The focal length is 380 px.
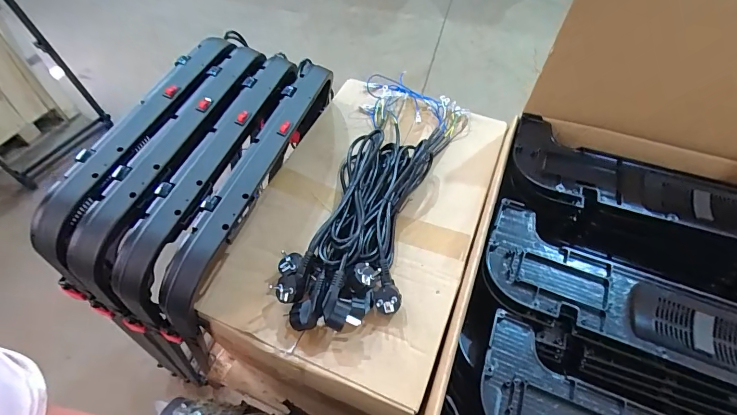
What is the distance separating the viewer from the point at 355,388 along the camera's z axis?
1.527 ft

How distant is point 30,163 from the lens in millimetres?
1816

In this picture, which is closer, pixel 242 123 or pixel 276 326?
pixel 276 326

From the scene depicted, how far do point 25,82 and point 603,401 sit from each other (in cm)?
265.6

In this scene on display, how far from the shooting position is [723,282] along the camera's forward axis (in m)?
0.591

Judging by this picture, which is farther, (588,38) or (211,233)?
(588,38)

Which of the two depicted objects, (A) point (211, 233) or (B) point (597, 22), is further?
(B) point (597, 22)

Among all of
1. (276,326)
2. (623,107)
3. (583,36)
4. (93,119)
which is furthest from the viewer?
(93,119)

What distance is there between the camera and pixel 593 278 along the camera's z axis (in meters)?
0.558

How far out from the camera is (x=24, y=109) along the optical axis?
1983mm

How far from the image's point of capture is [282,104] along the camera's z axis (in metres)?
0.617

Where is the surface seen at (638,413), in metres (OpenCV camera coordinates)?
(0.333, 0.254, 0.475)

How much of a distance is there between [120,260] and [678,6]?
80.8 centimetres

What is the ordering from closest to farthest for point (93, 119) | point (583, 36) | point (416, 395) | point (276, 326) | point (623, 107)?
point (416, 395) → point (276, 326) → point (583, 36) → point (623, 107) → point (93, 119)

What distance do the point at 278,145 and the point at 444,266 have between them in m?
0.302

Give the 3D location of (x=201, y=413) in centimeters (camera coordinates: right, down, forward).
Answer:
(-22.1, 27.3, 50.9)

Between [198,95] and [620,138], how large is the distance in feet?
2.407

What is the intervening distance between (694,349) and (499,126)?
443 millimetres

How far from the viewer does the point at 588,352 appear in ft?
1.714

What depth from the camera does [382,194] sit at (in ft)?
2.022

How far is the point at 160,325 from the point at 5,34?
2.119m

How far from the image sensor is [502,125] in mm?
722

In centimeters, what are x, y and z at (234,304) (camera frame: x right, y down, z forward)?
(-18.1, 13.2, 51.9)
